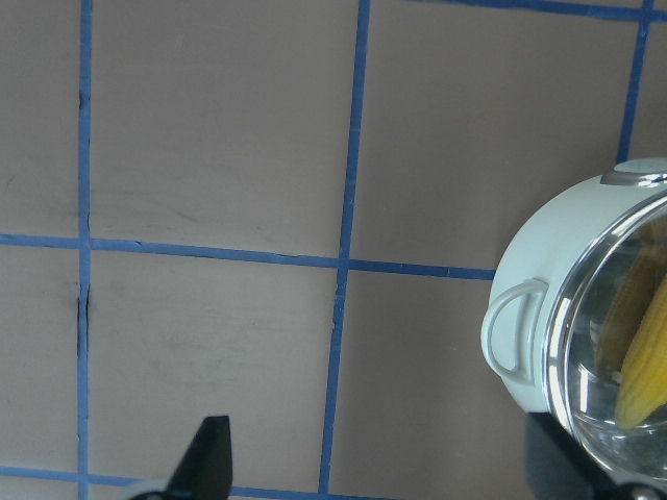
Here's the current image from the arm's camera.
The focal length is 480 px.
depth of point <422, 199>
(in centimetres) 43.7cm
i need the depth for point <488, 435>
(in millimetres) 470mm
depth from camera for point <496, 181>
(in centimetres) 43.5cm
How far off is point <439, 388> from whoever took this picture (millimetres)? 463mm
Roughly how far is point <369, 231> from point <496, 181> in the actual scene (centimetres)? 12.3cm
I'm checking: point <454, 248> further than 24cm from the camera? yep
